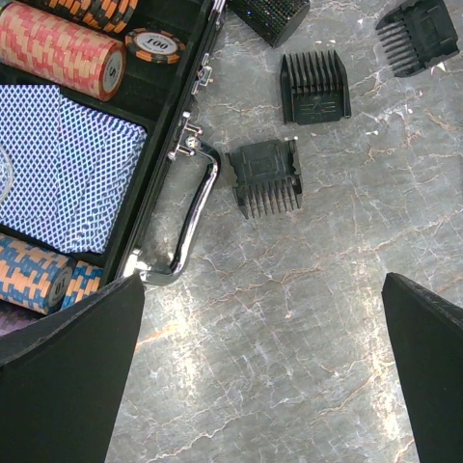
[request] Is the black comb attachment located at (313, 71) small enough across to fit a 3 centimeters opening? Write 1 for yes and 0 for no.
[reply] 0
